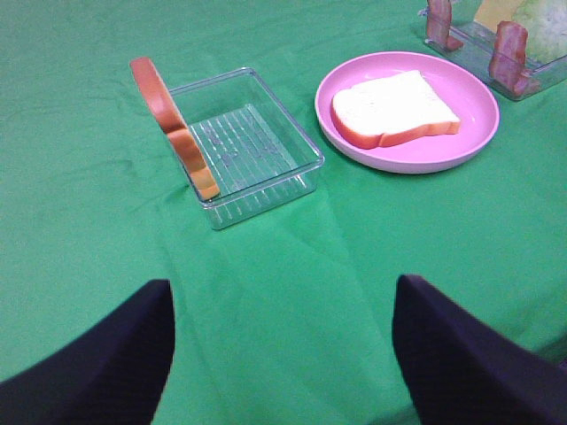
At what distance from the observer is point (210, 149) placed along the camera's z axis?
1.711ft

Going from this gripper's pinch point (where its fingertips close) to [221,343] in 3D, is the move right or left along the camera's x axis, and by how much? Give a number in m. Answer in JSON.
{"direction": "left", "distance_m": 0.051}

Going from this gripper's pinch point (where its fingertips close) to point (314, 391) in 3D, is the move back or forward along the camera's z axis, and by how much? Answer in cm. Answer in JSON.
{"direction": "forward", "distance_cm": 21.9}

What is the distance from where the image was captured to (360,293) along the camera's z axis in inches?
15.46

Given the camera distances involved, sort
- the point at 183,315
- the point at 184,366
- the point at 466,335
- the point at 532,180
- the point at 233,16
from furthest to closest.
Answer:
the point at 233,16, the point at 532,180, the point at 183,315, the point at 184,366, the point at 466,335

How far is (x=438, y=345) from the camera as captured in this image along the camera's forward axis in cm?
9.2

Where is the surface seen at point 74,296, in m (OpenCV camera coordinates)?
(-0.189, 0.094, 0.402)

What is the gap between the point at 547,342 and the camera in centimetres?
36.6

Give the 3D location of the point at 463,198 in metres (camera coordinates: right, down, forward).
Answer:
(0.190, 0.006, 0.459)

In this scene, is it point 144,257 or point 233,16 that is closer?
point 144,257

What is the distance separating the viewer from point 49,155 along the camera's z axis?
0.528 metres

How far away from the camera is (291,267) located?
412mm

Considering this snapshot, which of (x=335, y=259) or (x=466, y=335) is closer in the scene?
(x=466, y=335)

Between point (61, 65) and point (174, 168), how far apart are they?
0.300 m

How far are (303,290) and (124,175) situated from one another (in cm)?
25.0

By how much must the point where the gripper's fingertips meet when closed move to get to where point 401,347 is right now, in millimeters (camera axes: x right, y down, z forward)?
(31, 8, -7)

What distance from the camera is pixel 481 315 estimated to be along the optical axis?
37.6 centimetres

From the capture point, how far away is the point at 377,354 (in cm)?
35.7

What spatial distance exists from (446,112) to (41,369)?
511 millimetres

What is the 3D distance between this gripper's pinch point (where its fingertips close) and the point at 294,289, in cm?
28.3

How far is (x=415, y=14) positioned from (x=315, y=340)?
57.4 cm

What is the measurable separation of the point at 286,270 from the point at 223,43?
1.368 ft

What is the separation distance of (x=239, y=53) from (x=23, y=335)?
18.24 inches

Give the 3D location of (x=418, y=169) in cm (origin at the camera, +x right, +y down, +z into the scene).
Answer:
(14.5, -2.5, 46.4)

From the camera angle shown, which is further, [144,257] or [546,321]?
[144,257]

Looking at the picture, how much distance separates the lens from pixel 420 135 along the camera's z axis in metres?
0.510

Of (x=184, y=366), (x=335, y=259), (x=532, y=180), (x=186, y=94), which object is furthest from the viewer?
(x=186, y=94)
